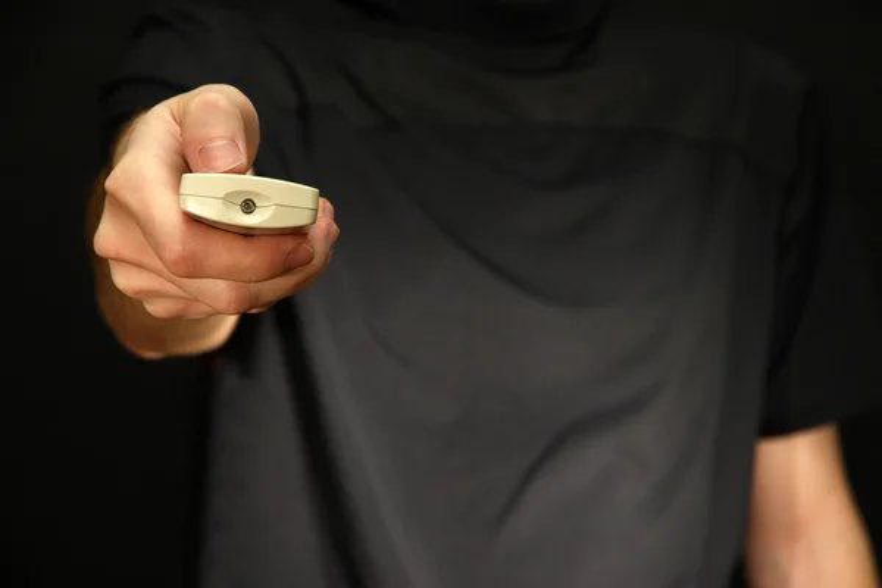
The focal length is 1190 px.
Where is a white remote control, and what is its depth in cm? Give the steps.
Location: (247, 203)
Endpoints: (180, 194), (318, 210)
Span in pixels = √((318 - 180)² + (210 - 194)²) = 139 px
Physical span ≈ 5.5 cm
Depth = focal length × physical span / span in pixels = 1190 × 5.5 / 139 = 47.1 cm
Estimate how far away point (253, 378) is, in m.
0.665
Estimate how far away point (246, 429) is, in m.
0.664
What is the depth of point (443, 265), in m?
0.692
